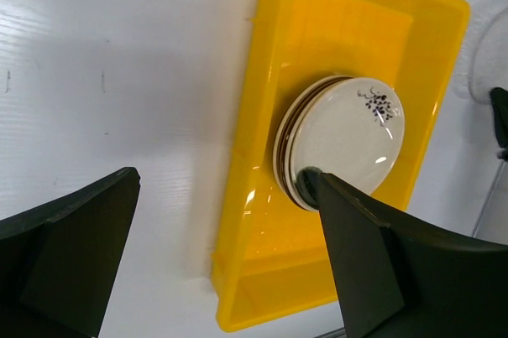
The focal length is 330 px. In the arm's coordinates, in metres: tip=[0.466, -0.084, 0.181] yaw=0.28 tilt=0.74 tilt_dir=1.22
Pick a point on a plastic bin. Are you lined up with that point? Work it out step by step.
Plastic bin: pixel (340, 19)
Where the gripper would land if it went straight down: (144, 108)
Gap right in the image ≈ 0.210 m
Gap up in the image ≈ 0.078 m
Image right, in the arm's axes = (cos(yaw), sin(yaw)) = (cos(0.28), sin(0.28)) = (0.961, 0.276)
Image up, in the arm's axes = (-sin(yaw), cos(yaw)) = (-0.276, 0.961)
Move = gap right × image right + gap up × image up = 0.210 × (0.961, 0.276) + 0.078 × (-0.276, 0.961) = (0.180, 0.133) m
Goal = tip + move = (0.466, -0.084) + (0.180, 0.133) = (0.646, 0.049) m
Length of the move = √(0.180² + 0.133²) = 0.224 m
Lined up (within 0.02 m)? 0.224 ≥ 0.02, so no
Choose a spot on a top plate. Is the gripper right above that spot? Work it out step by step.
Top plate: pixel (344, 137)
Where the gripper would land if it went straight down: (144, 108)
Gap right in the image ≈ 0.207 m
Gap up in the image ≈ -0.045 m
Image right, in the arm's axes = (cos(yaw), sin(yaw)) = (cos(0.28), sin(0.28)) = (0.961, 0.276)
Image up, in the arm's axes = (-sin(yaw), cos(yaw)) = (-0.276, 0.961)
Move = gap right × image right + gap up × image up = 0.207 × (0.961, 0.276) + (-0.045) × (-0.276, 0.961) = (0.211, 0.014) m
Goal = tip + move = (0.466, -0.084) + (0.211, 0.014) = (0.677, -0.070) m
Length of the move = √(0.211² + 0.014²) = 0.211 m
Lined up (within 0.02 m)? 0.211 ≥ 0.02, so no
